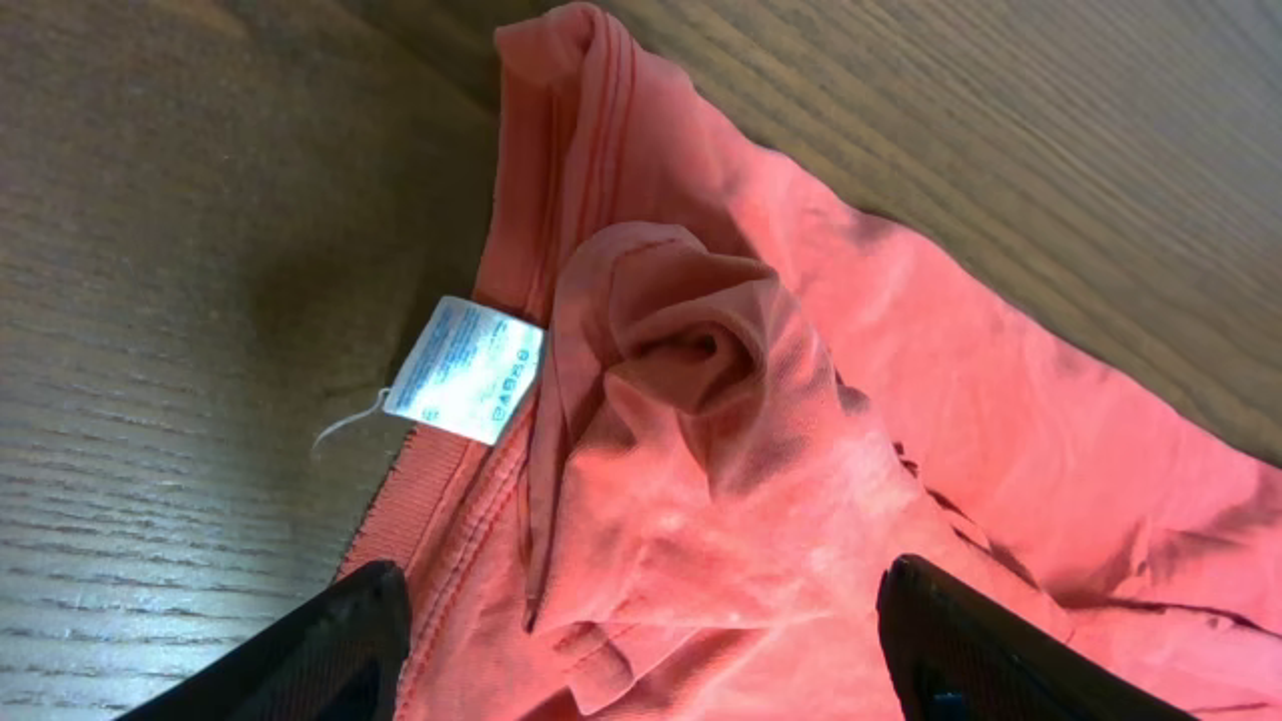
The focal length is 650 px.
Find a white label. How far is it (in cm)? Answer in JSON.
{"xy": [465, 379], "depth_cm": 15.9}
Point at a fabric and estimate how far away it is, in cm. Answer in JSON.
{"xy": [736, 519], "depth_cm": 15.8}
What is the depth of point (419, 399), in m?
0.156
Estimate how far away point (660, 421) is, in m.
0.151
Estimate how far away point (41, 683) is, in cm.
13.2
